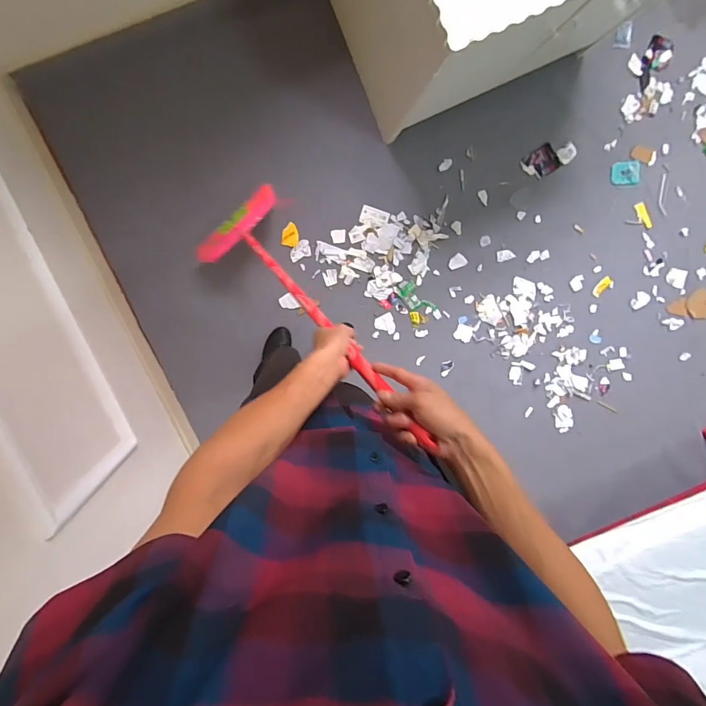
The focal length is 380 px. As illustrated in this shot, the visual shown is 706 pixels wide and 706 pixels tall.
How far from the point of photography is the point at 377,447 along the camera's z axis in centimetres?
43.5

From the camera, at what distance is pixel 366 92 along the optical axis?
4.116 ft

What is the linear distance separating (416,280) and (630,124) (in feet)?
3.190

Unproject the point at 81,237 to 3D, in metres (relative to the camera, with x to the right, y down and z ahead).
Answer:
(-0.901, -0.383, 1.182)

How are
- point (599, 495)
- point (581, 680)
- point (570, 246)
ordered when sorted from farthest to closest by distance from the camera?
point (599, 495), point (570, 246), point (581, 680)

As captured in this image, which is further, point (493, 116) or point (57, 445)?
point (493, 116)

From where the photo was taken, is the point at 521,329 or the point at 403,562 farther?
the point at 521,329

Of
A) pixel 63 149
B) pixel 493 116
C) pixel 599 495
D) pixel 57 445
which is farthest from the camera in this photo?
pixel 599 495

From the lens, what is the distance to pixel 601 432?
1.634 m

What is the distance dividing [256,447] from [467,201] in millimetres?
1274

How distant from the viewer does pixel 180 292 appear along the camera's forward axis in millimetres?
1258

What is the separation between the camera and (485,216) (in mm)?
1403

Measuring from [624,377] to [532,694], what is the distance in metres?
1.697

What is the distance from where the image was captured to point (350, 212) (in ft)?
4.373

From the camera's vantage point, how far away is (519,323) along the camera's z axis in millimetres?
1507

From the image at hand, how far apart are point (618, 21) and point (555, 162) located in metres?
0.438

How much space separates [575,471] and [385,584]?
1713 millimetres

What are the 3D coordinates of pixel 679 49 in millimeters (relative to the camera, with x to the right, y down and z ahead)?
(1172, -1101, 1405)

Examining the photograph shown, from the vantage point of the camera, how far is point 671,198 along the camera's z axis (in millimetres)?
1487

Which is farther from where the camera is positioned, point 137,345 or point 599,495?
point 599,495

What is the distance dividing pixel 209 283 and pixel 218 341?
197 millimetres

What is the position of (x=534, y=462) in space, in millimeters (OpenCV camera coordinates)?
(740, 444, 1681)

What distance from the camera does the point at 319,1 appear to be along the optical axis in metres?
1.135
